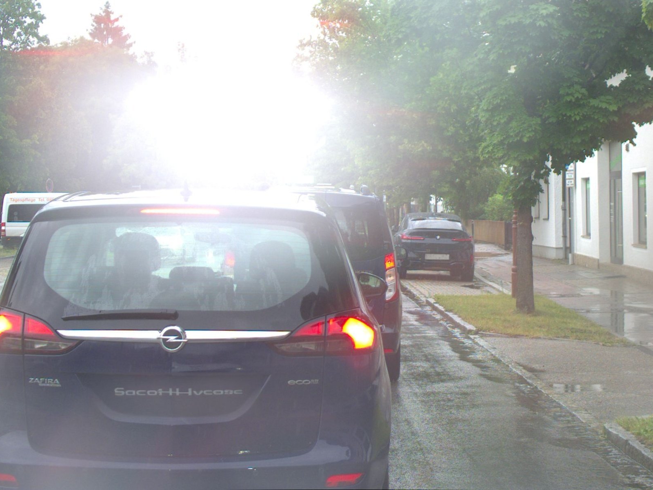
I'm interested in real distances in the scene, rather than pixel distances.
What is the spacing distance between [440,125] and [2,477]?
134 ft

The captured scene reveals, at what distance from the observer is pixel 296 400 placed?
5466 millimetres

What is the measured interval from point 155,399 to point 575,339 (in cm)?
1254

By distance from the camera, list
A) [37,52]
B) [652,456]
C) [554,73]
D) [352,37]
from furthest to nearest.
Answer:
[37,52] > [352,37] > [554,73] > [652,456]

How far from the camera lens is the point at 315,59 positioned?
4689 cm

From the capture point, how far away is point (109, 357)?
5504 mm

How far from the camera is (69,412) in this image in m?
5.47

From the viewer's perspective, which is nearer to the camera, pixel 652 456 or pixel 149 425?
pixel 149 425

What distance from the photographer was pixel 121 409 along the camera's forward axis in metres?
5.49

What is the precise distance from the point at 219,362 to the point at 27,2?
45.4 metres

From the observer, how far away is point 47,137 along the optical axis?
1874 inches

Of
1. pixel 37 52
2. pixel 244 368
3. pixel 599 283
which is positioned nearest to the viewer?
pixel 244 368

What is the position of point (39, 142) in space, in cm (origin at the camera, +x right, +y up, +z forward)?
(-976, 346, 4763)

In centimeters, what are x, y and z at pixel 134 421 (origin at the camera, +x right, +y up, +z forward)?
(-74, -67, 539)

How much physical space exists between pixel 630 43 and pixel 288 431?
49.9ft

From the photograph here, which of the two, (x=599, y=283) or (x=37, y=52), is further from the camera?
(x=37, y=52)

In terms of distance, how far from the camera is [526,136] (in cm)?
1876

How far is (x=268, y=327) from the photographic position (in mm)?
5530

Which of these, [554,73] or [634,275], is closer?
[554,73]

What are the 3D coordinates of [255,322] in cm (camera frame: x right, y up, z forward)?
(-28, -30, 548)

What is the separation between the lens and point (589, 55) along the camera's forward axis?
2040cm

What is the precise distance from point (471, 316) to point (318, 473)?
48.3ft

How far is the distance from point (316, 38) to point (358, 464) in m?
45.6
